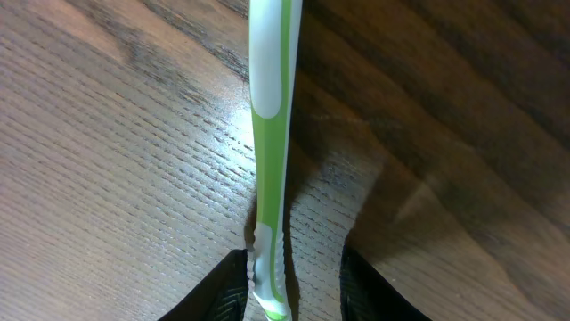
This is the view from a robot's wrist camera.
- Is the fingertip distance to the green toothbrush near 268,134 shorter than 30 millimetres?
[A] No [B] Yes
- [A] No
